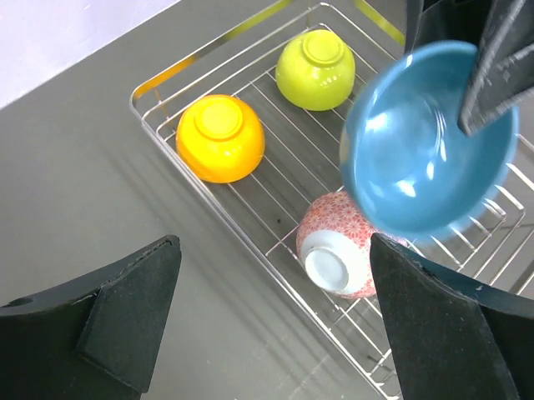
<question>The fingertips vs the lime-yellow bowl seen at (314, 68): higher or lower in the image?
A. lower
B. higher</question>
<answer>A</answer>
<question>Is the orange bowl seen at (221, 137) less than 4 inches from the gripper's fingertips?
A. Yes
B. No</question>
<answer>B</answer>
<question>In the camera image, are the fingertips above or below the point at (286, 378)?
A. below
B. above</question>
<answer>B</answer>
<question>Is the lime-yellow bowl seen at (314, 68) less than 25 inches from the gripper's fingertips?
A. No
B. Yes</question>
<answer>B</answer>
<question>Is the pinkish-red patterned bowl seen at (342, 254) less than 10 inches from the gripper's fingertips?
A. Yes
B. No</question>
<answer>A</answer>
